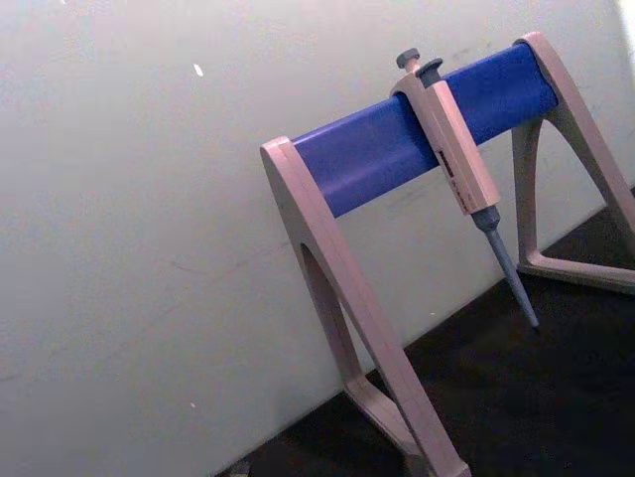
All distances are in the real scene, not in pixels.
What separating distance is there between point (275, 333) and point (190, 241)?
0.132 m

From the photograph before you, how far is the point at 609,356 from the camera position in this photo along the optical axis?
256mm

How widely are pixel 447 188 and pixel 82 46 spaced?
0.374 metres

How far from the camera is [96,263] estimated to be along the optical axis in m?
0.345

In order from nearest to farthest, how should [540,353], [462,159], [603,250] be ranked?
[462,159], [540,353], [603,250]

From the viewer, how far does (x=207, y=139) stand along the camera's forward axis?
1.162 ft

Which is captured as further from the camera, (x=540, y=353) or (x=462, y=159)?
(x=540, y=353)

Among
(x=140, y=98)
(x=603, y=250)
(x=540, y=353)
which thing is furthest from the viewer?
(x=603, y=250)

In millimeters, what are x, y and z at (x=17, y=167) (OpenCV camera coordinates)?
(-242, -52, 310)

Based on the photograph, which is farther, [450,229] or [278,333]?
[450,229]

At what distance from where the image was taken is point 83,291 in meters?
0.346

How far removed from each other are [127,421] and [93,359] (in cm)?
7.6

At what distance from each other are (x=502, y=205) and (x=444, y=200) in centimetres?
7.6

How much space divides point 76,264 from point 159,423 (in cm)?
18.2

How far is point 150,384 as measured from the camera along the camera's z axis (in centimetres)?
38.4

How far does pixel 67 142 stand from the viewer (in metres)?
0.318

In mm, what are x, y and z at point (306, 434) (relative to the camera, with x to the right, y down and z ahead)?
(-12, 178, 344)

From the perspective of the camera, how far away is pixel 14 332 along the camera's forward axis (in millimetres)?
335

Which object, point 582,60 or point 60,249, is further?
point 582,60

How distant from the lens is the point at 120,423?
38.2 centimetres

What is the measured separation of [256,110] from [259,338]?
0.229 meters

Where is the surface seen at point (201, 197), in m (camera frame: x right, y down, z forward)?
(-0.109, -0.033, 0.363)

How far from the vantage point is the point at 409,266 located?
1.460 feet
